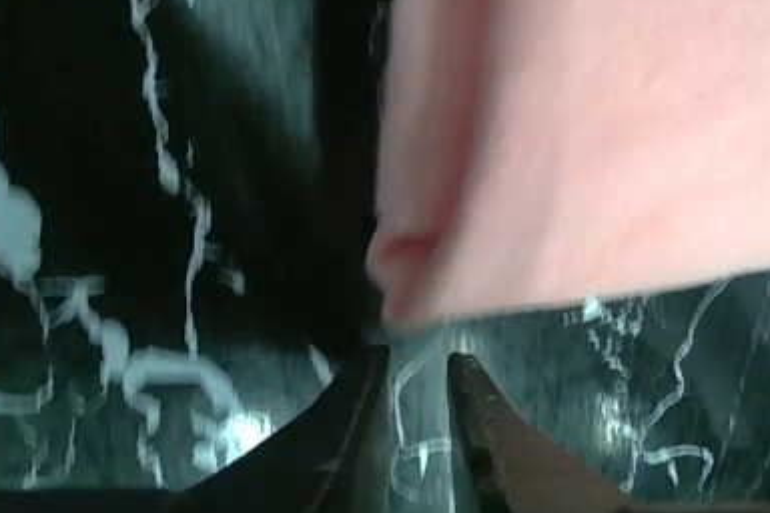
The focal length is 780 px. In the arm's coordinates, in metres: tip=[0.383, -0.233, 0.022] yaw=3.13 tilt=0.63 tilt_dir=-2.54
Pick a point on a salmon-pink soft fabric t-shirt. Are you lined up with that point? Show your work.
Salmon-pink soft fabric t-shirt: at (702, 23)
Going straight down, the gripper lands at: (394, 348)
Gap right in the picture ~ 0.043 m
Gap up in the picture ~ 0.065 m
Picture right, in the arm's axes = (cos(yaw), sin(yaw)) = (cos(3.13), sin(3.13)) = (-1.000, 0.012)
Picture up, in the arm's axes = (-sin(yaw), cos(yaw)) = (-0.012, -1.000)
Move = gap right * picture right + gap up * picture up = 0.043 * (-1.000, 0.012) + 0.065 * (-0.012, -1.000) = (-0.044, -0.064) m
New position = tip + move = (0.383, -0.233) + (-0.044, -0.064) = (0.339, -0.297) m
Length of the move = sqrt((-0.044)**2 + (-0.064)**2) = 0.078 m
Lined up (within 0.02 m)? 0.078 >= 0.02, so no
